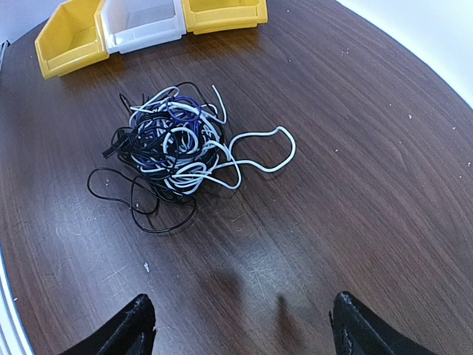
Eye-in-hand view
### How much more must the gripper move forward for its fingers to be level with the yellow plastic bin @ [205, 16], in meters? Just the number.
0.309

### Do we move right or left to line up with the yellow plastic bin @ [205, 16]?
left

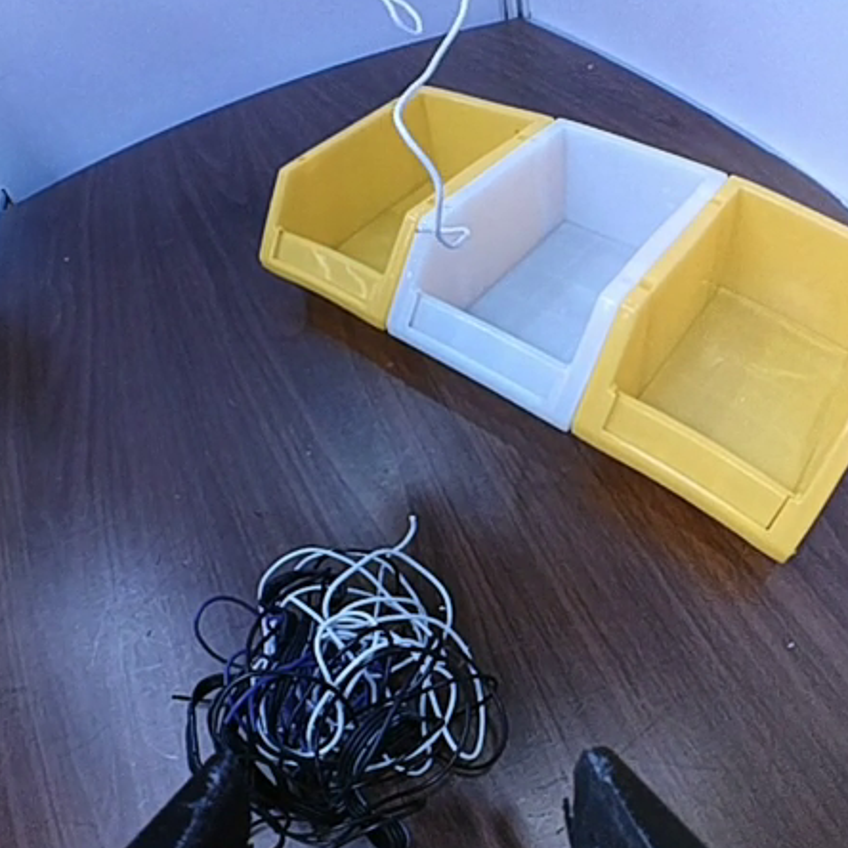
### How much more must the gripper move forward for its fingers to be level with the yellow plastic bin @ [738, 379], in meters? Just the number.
0.255

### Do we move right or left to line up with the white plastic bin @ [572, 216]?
right

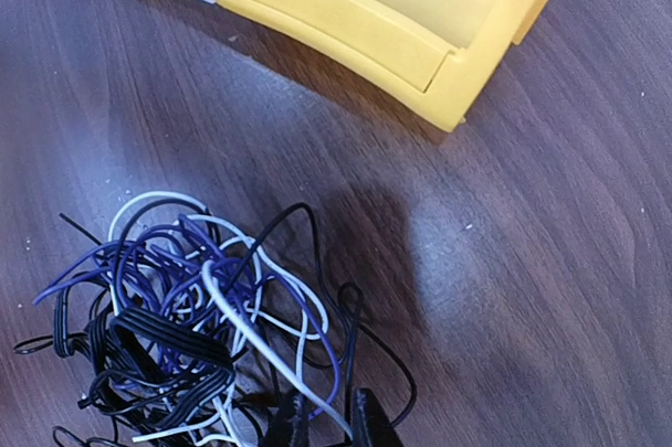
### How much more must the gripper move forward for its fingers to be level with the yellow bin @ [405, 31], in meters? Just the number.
0.067

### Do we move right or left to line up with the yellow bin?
right

